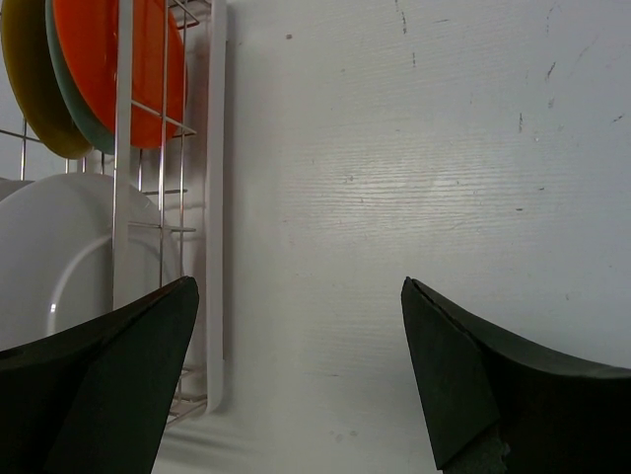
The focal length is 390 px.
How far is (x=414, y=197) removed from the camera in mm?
330

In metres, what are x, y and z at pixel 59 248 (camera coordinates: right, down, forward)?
(-0.156, 0.003, 0.233)

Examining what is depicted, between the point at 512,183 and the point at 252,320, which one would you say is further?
the point at 252,320

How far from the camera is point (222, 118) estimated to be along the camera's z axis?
373 millimetres

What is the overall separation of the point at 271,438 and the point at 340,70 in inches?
13.96

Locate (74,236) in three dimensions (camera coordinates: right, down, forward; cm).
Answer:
(-15.3, -0.4, 24.2)

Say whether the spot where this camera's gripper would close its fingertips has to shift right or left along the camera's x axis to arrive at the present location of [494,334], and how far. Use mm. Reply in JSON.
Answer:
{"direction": "right", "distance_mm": 49}

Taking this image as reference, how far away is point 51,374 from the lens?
0.220ft

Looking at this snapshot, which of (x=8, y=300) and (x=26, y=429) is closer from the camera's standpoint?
(x=26, y=429)

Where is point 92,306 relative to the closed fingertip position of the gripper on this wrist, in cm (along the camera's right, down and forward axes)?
(-13.7, 2.4, 9.7)

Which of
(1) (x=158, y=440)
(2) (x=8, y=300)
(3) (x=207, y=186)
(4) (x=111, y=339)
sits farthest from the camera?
(3) (x=207, y=186)

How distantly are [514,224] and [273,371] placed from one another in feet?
0.822

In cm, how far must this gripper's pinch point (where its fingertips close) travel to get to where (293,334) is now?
22.7

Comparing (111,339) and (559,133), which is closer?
(111,339)

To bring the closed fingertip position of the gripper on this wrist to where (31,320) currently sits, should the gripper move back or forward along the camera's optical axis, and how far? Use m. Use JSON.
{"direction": "forward", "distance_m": 0.065}

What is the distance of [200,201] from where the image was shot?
389 mm

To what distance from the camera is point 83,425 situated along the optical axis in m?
0.076

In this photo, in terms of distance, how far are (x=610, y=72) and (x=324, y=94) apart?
0.224 m

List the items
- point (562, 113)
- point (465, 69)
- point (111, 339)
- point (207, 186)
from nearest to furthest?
1. point (111, 339)
2. point (562, 113)
3. point (465, 69)
4. point (207, 186)

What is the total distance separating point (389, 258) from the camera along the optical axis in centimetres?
33.6

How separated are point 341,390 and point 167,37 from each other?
333mm

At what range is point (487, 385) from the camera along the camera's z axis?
0.255 ft

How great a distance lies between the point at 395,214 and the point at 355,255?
0.050 meters

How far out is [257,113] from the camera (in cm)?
38.5

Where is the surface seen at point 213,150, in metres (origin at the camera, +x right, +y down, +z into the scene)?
(-0.095, -0.085, 0.357)

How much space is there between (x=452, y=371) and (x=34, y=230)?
0.785ft

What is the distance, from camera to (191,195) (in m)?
0.393
